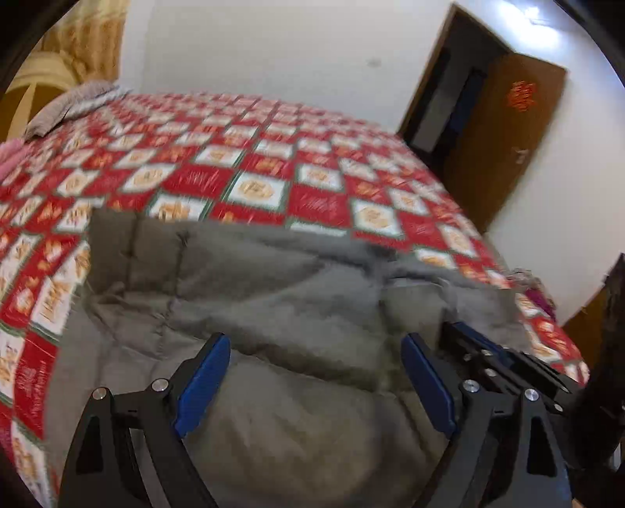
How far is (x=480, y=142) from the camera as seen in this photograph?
5.245 ft

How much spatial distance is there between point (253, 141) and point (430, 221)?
428 millimetres

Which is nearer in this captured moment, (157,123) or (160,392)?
(160,392)

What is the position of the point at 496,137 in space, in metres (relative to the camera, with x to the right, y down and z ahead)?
(1.534, -1.143, 1.409)

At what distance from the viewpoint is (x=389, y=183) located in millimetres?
523

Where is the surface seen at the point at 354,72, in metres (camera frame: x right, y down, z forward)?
(0.264, -1.379, 1.253)

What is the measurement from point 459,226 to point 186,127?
2.362 feet

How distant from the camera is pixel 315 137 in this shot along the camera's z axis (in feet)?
2.006

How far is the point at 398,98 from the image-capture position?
140.0 cm

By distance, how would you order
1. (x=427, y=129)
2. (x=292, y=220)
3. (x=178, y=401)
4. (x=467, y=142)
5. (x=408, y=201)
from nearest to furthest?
(x=178, y=401) → (x=292, y=220) → (x=408, y=201) → (x=467, y=142) → (x=427, y=129)

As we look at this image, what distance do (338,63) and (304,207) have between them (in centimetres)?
157.5

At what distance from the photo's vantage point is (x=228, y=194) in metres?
0.329

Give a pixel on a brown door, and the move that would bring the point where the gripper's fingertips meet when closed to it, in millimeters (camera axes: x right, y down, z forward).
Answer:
(503, 133), offset (1556, -1180, 1187)

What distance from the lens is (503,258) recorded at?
150.4 centimetres

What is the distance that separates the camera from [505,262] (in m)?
1.485

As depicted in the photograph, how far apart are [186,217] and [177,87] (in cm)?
169.6

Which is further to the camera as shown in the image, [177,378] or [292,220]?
[292,220]

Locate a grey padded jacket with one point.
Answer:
(281, 297)

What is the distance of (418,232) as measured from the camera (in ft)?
1.340
